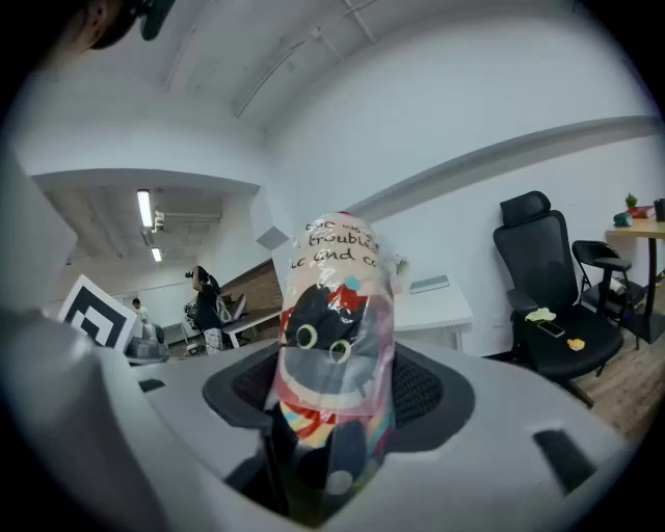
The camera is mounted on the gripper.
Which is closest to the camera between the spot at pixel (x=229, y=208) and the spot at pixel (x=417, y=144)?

the spot at pixel (x=417, y=144)

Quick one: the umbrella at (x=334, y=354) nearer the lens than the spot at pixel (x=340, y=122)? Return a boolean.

true

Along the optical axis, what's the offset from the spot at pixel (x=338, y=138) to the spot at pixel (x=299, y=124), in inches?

around 8.2 inches

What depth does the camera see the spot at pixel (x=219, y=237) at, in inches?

around 119.0 inches

